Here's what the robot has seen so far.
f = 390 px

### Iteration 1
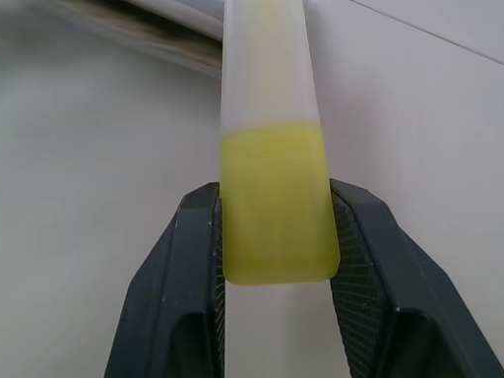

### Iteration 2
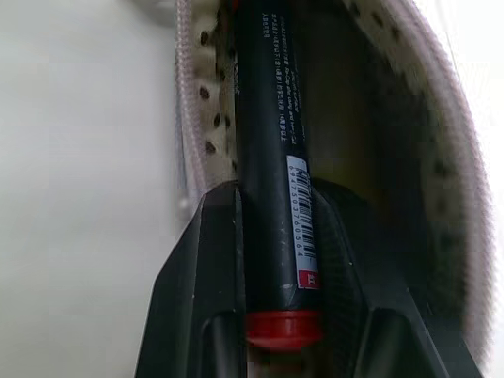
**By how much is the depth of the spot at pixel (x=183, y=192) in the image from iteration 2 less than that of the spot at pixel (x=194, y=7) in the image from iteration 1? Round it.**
4 centimeters.

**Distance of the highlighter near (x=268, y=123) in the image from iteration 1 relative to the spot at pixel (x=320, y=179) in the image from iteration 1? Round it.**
2 centimeters.

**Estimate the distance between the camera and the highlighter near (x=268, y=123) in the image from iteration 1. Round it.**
9 centimeters.

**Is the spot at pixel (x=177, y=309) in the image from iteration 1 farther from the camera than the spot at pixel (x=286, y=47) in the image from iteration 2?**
No.

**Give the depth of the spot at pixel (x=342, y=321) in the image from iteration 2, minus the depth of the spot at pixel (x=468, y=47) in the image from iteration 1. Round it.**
-17 centimeters.

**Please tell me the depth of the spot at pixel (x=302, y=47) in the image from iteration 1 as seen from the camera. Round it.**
11 centimeters.

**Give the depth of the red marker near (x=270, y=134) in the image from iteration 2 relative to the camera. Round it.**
9 centimeters.

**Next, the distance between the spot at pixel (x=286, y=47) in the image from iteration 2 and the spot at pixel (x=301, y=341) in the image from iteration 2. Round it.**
7 centimeters.

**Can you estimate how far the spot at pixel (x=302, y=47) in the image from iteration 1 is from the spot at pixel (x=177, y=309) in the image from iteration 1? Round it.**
8 centimeters.

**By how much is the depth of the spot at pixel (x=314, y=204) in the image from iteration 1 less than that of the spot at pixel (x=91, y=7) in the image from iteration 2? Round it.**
3 centimeters.

